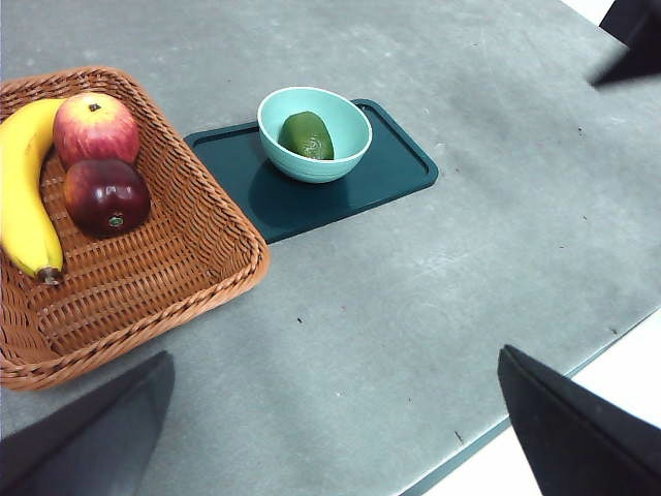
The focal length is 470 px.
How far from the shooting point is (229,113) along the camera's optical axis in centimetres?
55.2

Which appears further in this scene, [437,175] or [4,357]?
[437,175]

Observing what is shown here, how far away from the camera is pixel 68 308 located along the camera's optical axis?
0.36 m

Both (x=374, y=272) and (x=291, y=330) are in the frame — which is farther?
(x=374, y=272)

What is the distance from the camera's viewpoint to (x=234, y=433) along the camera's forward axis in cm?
33.7

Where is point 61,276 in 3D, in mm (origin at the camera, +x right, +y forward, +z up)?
(-217, 370, -22)

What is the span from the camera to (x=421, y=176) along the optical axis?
55.2 centimetres

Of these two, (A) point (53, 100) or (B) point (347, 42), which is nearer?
(A) point (53, 100)

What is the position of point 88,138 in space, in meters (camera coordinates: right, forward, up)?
(-0.206, 0.388, 0.090)

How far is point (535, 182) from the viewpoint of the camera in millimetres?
596

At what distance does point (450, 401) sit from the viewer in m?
0.39

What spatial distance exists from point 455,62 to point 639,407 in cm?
54.7

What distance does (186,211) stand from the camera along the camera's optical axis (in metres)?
0.41

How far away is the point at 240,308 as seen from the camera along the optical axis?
1.308 ft

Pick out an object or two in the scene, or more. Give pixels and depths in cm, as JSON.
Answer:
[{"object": "avocado", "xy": [308, 136], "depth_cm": 48.4}, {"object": "dark tray", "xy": [356, 191], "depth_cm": 51.2}, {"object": "dark maroon fruit", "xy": [104, 195], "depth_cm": 36.6}, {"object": "banana", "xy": [26, 195], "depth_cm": 36.6}, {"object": "teal bowl", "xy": [312, 173], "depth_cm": 46.5}, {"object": "red apple", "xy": [96, 128], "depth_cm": 39.0}]

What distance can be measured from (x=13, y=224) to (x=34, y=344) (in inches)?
3.62

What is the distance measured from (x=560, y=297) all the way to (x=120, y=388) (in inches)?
18.65

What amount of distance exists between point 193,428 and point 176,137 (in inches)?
9.66
